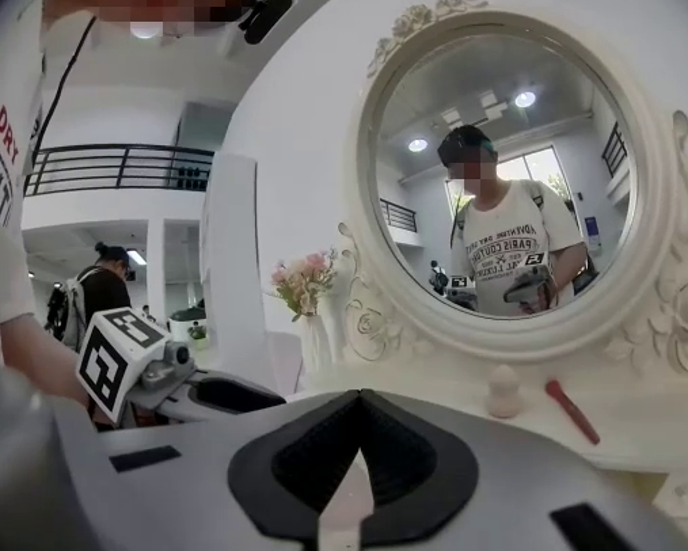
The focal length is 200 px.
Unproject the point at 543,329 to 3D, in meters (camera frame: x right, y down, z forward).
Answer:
(0.242, 0.062, 0.179)

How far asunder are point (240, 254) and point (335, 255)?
0.765 meters

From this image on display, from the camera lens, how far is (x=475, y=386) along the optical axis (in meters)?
0.242

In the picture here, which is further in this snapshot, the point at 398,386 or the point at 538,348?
the point at 398,386

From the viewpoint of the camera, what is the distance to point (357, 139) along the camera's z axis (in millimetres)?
415

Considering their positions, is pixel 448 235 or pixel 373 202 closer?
pixel 448 235

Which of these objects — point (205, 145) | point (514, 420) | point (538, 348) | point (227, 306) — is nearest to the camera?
point (514, 420)

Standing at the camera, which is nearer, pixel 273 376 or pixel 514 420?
pixel 514 420

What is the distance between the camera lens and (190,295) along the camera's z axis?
164.57 inches

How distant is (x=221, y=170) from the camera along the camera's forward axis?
102.5 centimetres

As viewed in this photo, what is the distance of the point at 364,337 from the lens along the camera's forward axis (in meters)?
0.418

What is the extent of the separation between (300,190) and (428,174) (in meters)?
0.448

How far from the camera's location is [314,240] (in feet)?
1.954

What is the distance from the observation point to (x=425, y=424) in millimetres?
59

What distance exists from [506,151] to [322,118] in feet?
1.765

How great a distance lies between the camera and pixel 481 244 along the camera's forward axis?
27.7 cm

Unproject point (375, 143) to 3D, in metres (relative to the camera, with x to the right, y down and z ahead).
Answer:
(0.067, -0.306, 0.428)

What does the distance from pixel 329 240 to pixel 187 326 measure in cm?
210.4

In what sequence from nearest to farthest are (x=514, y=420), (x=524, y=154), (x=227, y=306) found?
(x=514, y=420)
(x=524, y=154)
(x=227, y=306)

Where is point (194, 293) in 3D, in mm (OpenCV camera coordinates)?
(-3479, 380, 4240)

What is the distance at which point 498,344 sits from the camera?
0.219 m

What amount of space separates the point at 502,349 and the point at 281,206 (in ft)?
2.759

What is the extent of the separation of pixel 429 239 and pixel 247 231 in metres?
1.020
